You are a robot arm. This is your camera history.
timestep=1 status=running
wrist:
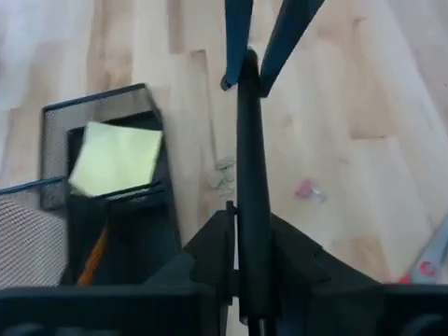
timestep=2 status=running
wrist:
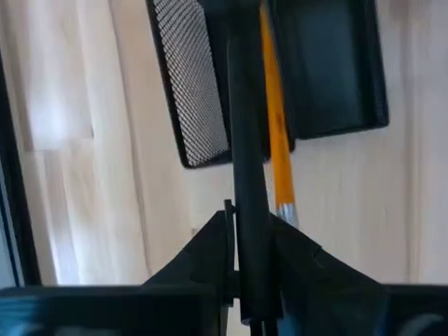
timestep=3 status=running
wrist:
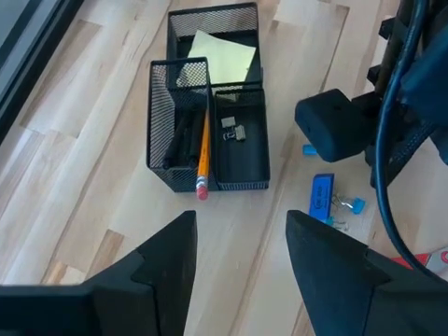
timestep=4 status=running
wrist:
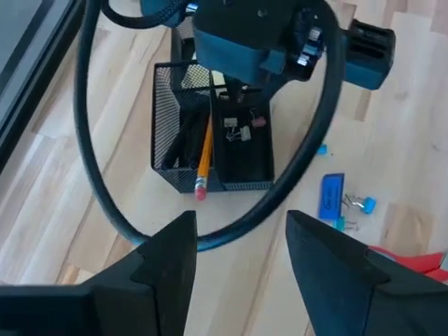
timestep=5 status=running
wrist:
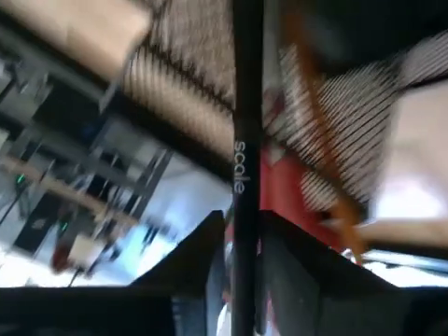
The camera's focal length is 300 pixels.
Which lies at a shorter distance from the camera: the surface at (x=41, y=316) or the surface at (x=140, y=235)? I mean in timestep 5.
Closer: the surface at (x=41, y=316)
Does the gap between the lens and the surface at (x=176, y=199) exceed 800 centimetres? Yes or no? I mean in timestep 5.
No.
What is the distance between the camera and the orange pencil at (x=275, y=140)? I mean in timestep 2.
Around 12.8 centimetres.
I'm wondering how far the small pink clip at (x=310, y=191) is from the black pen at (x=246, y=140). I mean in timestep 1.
About 19.0 centimetres apart.
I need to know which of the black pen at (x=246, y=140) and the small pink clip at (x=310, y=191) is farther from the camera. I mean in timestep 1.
The small pink clip is the more distant one.
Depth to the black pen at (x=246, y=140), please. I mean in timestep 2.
Looks like 9.9 centimetres.
